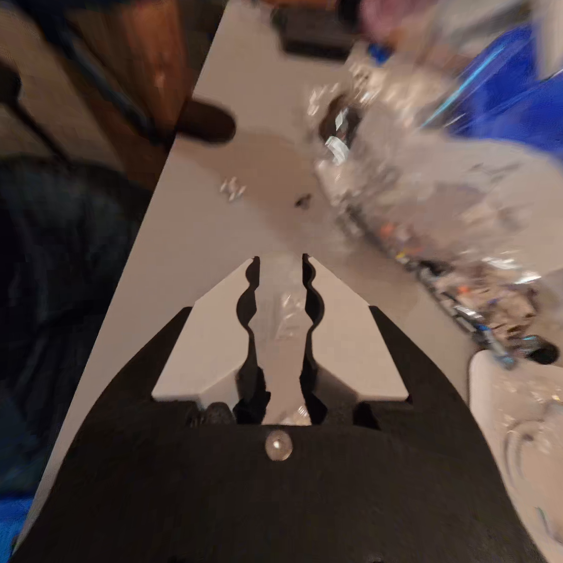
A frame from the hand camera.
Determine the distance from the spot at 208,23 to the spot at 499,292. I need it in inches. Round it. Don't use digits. seventy-one inches
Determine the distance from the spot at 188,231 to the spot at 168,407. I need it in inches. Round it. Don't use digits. nine inches
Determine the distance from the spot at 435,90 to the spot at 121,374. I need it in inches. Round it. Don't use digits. twenty-one inches
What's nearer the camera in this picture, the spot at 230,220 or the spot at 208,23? the spot at 230,220
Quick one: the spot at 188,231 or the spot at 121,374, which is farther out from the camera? the spot at 188,231
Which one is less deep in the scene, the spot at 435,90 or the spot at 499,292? the spot at 499,292
